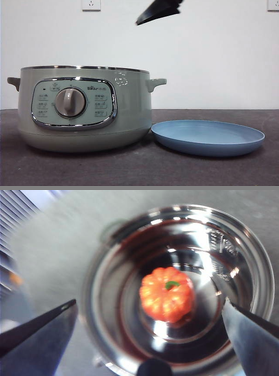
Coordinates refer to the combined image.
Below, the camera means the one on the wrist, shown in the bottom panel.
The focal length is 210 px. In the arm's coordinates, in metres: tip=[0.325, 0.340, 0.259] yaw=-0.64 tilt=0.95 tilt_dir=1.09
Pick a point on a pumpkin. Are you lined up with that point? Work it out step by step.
Pumpkin: at (166, 292)
Going straight down, the gripper lands at: (178, 356)
Gap right in the image ≈ -0.005 m
Gap up in the image ≈ 0.071 m
Image right, in the arm's axes = (cos(yaw), sin(yaw)) = (cos(-0.64), sin(-0.64)) = (0.802, -0.597)
Image up, in the arm's axes = (-sin(yaw), cos(yaw)) = (0.597, 0.802)
Move = gap right · image right + gap up · image up = -0.005 · (0.802, -0.597) + 0.071 · (0.597, 0.802) = (0.038, 0.060) m
Goal = tip + move = (0.325, 0.340) + (0.038, 0.060) = (0.363, 0.400) m
Length of the move = √(0.038² + 0.060²) = 0.071 m
Lined up (within 0.02 m)? 0.071 ≥ 0.02, so no
